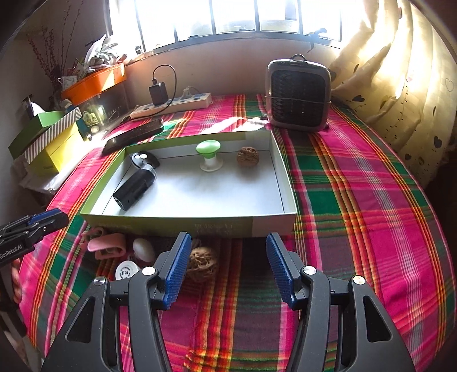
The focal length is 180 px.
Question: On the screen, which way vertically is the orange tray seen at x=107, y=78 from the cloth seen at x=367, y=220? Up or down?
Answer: up

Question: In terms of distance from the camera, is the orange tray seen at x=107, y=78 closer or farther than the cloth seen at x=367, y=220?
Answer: farther

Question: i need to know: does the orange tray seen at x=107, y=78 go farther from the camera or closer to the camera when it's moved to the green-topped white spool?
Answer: closer

